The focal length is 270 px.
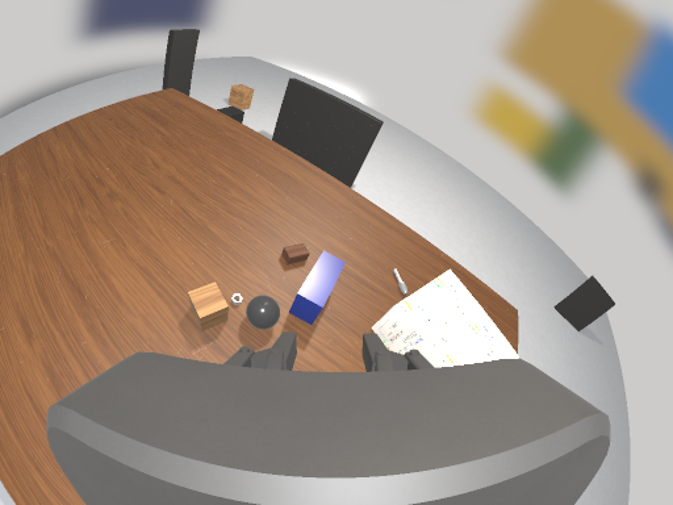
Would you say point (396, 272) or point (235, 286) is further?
point (396, 272)

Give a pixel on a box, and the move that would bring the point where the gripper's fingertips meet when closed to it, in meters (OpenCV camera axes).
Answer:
(443,326), offset (0.152, 0.049, 0.193)

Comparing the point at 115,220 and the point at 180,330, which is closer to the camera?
the point at 180,330

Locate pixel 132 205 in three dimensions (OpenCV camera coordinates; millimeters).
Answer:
(-346, -79, 362)

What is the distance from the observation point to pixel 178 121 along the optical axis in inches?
22.38

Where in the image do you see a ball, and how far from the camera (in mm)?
[263,312], 300 mm

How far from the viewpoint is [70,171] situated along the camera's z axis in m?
0.34

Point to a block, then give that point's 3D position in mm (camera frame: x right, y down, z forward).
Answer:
(317, 288), at (-24, 45, 337)

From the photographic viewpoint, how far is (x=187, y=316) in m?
0.30

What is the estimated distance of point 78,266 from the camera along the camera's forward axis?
0.855 feet

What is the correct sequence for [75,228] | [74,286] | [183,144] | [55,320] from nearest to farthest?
[55,320], [74,286], [75,228], [183,144]

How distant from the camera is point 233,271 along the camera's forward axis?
0.36m

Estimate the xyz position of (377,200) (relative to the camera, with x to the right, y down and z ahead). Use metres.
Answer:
(0.352, -0.441, 2.251)

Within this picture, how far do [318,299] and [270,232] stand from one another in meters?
0.17

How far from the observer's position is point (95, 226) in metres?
0.31

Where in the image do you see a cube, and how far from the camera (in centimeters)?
(208, 305), 28.1 centimeters

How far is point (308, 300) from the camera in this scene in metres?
0.32

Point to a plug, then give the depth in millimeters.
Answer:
(401, 283), 457 millimeters

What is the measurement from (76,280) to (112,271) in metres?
0.06

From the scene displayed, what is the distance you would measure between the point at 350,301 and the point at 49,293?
455mm

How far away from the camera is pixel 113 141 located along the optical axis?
0.44 metres

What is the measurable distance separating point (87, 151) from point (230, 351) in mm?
556
